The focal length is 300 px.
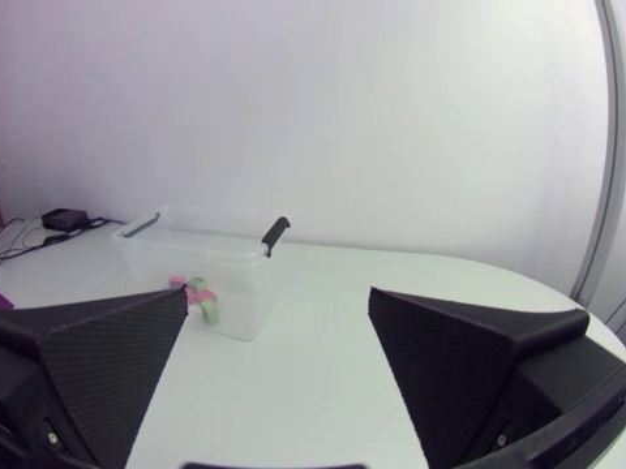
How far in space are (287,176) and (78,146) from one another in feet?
2.770

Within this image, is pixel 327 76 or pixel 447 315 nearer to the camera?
pixel 447 315

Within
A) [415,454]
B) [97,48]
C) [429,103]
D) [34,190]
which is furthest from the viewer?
[34,190]

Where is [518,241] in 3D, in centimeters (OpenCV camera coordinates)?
(59.5, 2.8, 70.7)

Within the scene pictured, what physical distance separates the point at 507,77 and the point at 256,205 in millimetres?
760

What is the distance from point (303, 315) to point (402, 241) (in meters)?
0.374

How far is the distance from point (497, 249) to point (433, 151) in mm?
346

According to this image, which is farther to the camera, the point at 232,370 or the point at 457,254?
the point at 457,254

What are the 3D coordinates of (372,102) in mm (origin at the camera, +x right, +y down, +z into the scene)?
(144, -305, 634)

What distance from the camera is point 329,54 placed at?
1.965 feet

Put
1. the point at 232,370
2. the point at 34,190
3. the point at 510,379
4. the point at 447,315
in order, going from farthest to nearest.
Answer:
1. the point at 34,190
2. the point at 232,370
3. the point at 447,315
4. the point at 510,379

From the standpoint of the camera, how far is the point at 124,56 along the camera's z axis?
662 millimetres

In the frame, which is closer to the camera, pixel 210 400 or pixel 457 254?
pixel 210 400

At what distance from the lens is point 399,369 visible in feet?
0.274

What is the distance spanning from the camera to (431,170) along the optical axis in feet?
2.224

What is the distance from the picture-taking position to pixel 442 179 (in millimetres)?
682

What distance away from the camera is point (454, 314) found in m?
0.061

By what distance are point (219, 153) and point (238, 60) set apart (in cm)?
25.9

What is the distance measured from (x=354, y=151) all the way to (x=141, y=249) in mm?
519

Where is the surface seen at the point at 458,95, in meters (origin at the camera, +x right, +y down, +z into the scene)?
(0.351, -0.317, 0.583)

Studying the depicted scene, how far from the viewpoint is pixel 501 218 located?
690 millimetres

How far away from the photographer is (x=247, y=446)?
0.289 m

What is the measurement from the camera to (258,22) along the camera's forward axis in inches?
22.97
